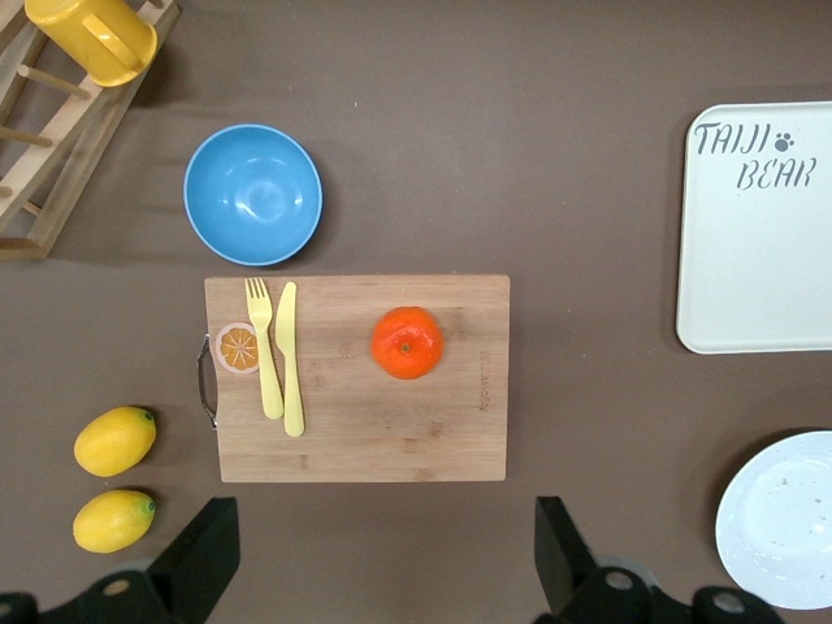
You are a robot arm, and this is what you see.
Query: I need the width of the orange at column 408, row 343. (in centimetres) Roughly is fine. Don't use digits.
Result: seven centimetres
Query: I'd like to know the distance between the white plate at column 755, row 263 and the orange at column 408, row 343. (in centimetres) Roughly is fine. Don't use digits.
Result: thirty-nine centimetres
